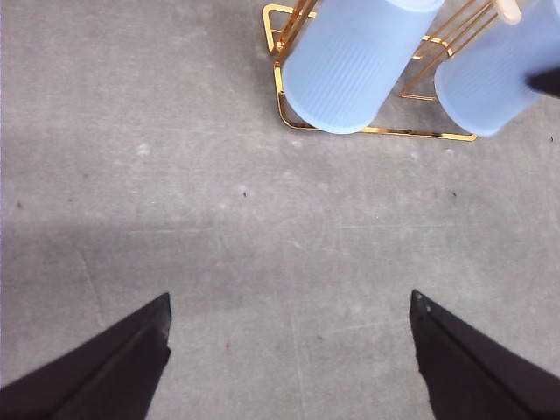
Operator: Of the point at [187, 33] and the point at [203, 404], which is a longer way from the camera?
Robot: The point at [187, 33]
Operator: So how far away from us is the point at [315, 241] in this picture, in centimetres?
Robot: 32.2 centimeters
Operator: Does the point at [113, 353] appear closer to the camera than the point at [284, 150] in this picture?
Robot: Yep
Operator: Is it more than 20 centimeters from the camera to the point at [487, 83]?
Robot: Yep
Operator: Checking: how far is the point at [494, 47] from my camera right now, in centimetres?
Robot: 31.2 centimeters
